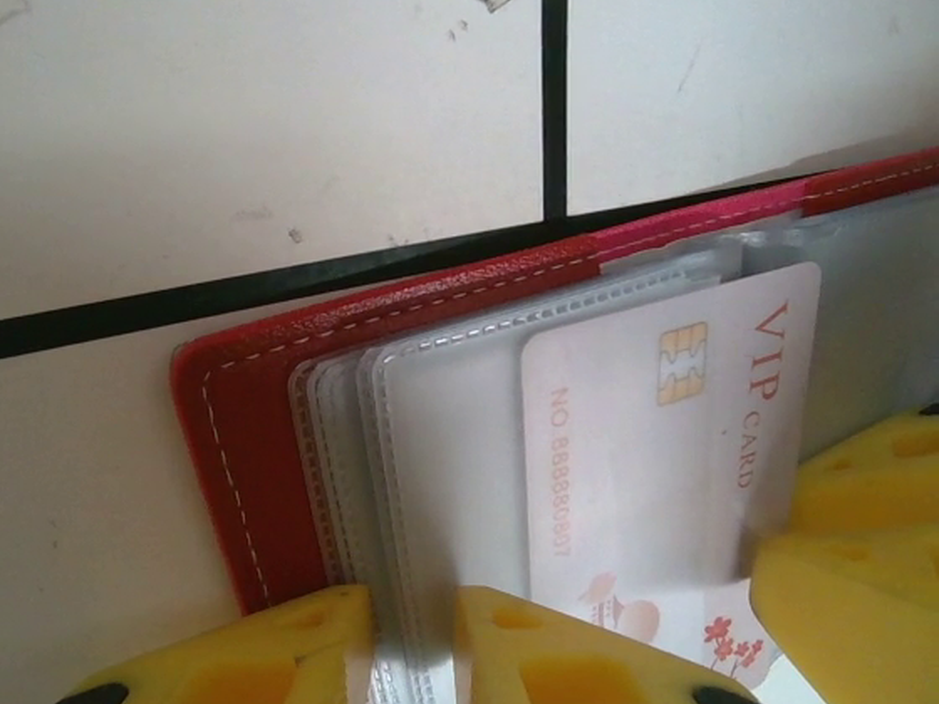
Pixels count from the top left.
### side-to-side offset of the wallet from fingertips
Left by 0.4 centimeters

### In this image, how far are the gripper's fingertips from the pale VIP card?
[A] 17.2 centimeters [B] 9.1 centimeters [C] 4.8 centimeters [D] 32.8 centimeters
C

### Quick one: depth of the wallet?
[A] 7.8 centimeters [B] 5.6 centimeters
A

